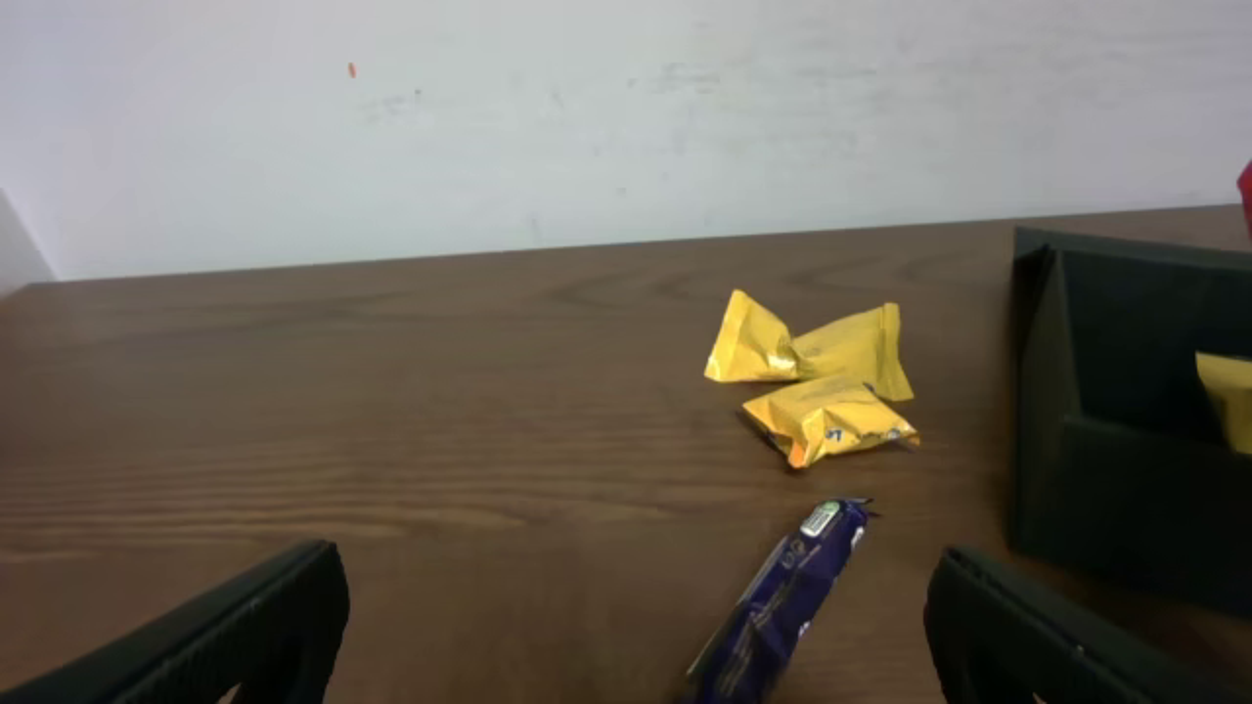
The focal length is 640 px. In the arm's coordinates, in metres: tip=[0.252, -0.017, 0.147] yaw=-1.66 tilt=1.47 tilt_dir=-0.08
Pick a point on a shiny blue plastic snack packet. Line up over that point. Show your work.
Shiny blue plastic snack packet: at (740, 663)
Where the gripper would land: below the image
Error right in the image ≈ 0.033 m
Error up in the image ≈ 0.064 m
Image right, in the arm's axes = (cos(yaw), sin(yaw)) = (cos(-1.66), sin(-1.66)) = (-0.089, -0.996)
Image up, in the arm's axes = (-sin(yaw), cos(yaw)) = (0.996, -0.089)
Move = error right · image right + error up · image up = 0.033 · (-0.089, -0.996) + 0.064 · (0.996, -0.089) = (0.061, -0.039) m
New position = tip + move = (0.252, -0.017) + (0.061, -0.039) = (0.313, -0.056) m
Length of the move = √(0.061² + (-0.039)²) = 0.072 m
Lined up before the move (within 0.02 m)? 0.072 ≥ 0.02, so no
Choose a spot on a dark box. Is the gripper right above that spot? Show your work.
Dark box: at (1131, 482)
Where the gripper would land: below the image
Error right in the image ≈ 0.188 m
Error up in the image ≈ 0.115 m
Image right, in the arm's axes = (cos(yaw), sin(yaw)) = (cos(-1.66), sin(-1.66)) = (-0.089, -0.996)
Image up, in the arm's axes = (-sin(yaw), cos(yaw)) = (0.996, -0.089)
Move = error right · image right + error up · image up = 0.188 · (-0.089, -0.996) + 0.115 · (0.996, -0.089) = (0.098, -0.197) m
New position = tip + move = (0.252, -0.017) + (0.098, -0.197) = (0.350, -0.214) m
Length of the move = √(0.098² + (-0.197)²) = 0.220 m
Lined up (within 0.02 m)? 0.220 ≥ 0.02, so no
